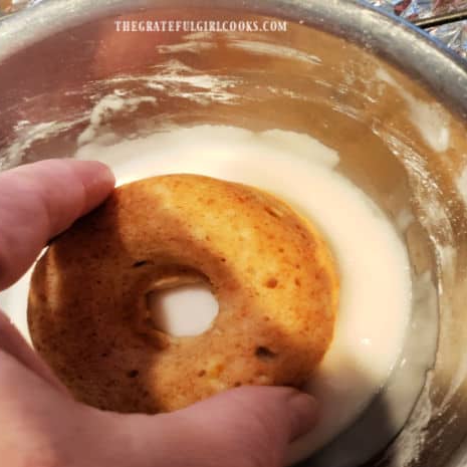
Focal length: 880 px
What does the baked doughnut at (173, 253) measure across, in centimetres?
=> 7.9 centimetres or so.
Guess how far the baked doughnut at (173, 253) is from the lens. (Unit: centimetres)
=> I'd say 22.5 centimetres.
